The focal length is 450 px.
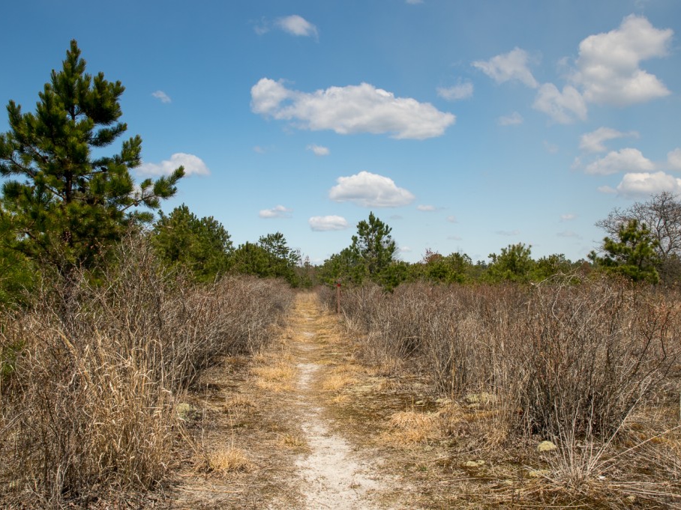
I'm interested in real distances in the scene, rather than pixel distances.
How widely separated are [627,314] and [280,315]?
16.5 metres

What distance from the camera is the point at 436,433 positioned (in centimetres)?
552

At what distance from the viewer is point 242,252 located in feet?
76.2

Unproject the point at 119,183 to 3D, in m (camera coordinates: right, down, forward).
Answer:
(-3.45, -1.12, 7.22)

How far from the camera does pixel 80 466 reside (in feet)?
11.8

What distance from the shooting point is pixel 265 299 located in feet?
52.9

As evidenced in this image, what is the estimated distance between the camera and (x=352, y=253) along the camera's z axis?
78.4 feet

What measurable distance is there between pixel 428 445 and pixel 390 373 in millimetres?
4217

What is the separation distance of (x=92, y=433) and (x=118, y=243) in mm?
4404

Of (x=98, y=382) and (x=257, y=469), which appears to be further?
(x=257, y=469)

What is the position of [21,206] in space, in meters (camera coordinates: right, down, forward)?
(-4.58, -0.70, 6.68)

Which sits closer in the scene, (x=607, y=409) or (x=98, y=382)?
(x=98, y=382)

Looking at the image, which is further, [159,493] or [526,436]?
[526,436]

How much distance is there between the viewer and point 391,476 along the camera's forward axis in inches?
176

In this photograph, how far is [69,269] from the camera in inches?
270

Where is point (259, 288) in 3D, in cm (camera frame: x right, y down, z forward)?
(-294, 124, 1672)

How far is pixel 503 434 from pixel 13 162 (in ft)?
25.9

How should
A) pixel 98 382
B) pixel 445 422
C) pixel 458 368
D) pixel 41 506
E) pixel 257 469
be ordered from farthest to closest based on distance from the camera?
1. pixel 458 368
2. pixel 445 422
3. pixel 257 469
4. pixel 98 382
5. pixel 41 506

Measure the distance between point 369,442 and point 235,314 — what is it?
19.5 ft

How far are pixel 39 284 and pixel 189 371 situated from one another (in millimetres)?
2597

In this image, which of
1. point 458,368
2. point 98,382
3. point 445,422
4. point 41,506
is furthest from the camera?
point 458,368

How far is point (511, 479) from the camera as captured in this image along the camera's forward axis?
13.6ft

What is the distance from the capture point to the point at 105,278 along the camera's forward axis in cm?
695
